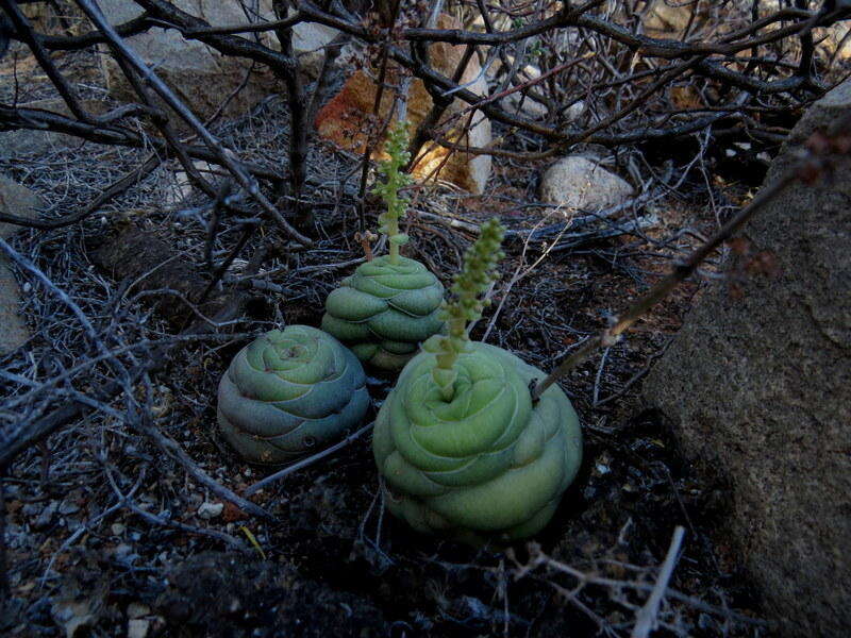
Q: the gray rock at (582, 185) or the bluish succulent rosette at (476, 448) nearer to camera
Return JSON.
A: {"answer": "bluish succulent rosette"}
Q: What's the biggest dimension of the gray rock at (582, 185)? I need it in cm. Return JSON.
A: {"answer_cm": 5.1}
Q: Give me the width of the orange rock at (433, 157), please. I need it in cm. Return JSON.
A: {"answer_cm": 8.9}
